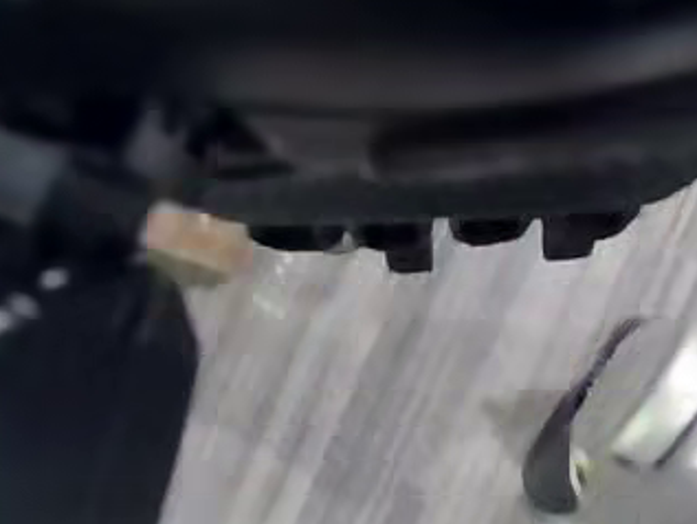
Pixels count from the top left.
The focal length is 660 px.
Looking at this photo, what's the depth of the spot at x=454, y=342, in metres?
0.647 m
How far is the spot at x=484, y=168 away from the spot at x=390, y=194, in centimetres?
1.2 cm
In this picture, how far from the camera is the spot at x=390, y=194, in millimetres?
75 mm
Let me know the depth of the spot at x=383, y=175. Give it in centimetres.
7.1 cm
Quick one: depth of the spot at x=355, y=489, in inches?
25.6 in
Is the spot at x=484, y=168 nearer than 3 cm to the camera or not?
No
